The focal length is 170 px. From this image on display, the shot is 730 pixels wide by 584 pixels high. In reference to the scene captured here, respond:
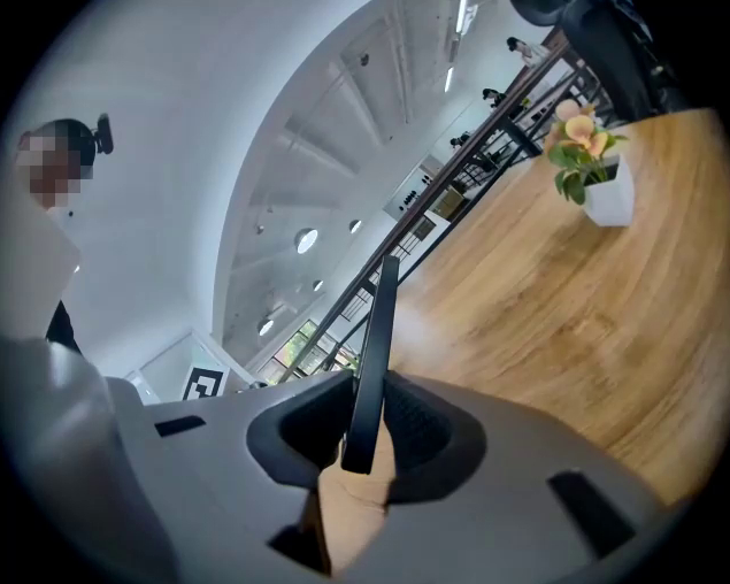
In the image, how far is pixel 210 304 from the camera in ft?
5.369

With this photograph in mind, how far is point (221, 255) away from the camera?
133.9 cm

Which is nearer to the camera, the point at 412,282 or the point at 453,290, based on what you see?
the point at 453,290

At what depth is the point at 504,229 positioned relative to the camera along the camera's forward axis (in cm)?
34.0

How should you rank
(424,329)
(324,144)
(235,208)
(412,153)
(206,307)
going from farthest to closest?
(412,153) > (324,144) > (206,307) > (235,208) > (424,329)

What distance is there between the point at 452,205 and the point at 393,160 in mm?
2385

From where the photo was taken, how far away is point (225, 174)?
0.961 m

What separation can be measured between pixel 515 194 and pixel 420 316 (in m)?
0.467

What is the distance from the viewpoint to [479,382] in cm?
17.4

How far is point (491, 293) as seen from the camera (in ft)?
0.856

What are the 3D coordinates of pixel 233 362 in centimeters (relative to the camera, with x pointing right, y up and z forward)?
(-169.7, -92.4, 186.0)

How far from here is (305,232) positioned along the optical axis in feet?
9.064

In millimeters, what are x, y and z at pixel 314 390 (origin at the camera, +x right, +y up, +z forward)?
(-25, -49, 79)

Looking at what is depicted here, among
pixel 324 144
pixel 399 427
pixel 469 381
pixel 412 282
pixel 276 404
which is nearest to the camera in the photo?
pixel 276 404

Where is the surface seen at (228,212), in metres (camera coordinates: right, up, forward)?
(-1.093, 0.630, 1.100)

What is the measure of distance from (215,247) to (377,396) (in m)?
1.872

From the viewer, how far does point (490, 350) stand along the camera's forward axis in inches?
7.62

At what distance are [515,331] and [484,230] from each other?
14.99 inches

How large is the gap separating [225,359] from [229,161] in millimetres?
2201

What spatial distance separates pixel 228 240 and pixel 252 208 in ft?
6.221

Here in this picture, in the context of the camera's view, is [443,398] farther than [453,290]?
No

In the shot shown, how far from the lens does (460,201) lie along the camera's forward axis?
187.66 inches
